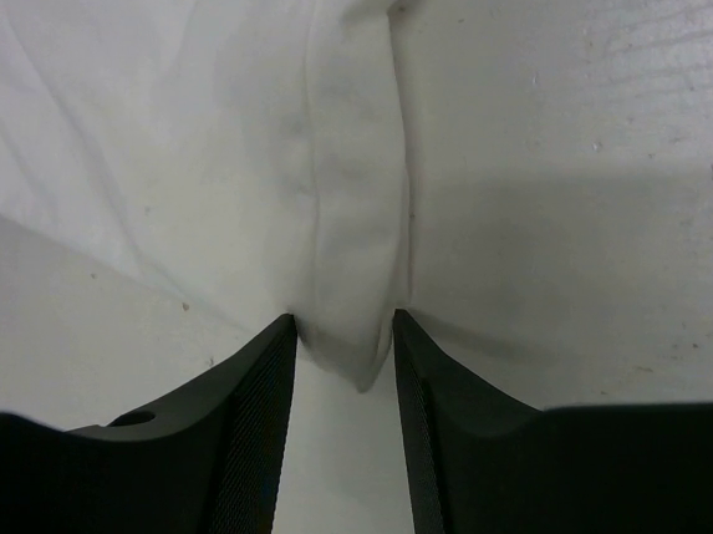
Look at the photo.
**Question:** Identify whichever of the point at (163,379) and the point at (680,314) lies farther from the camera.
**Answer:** The point at (163,379)

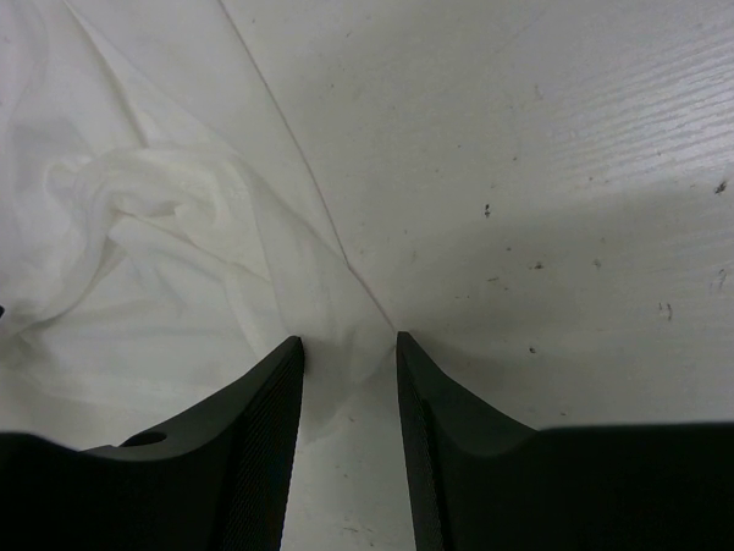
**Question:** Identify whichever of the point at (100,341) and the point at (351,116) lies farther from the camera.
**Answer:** The point at (100,341)

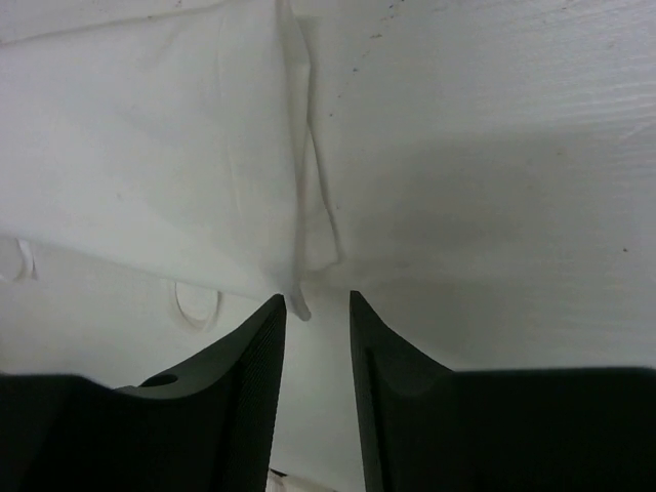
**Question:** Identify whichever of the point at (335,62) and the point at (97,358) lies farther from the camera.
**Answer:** The point at (97,358)

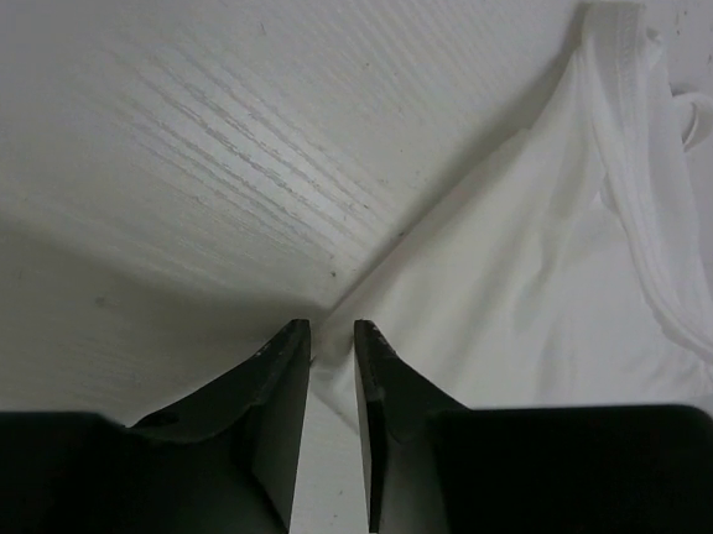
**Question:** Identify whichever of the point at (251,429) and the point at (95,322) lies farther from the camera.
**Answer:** The point at (95,322)

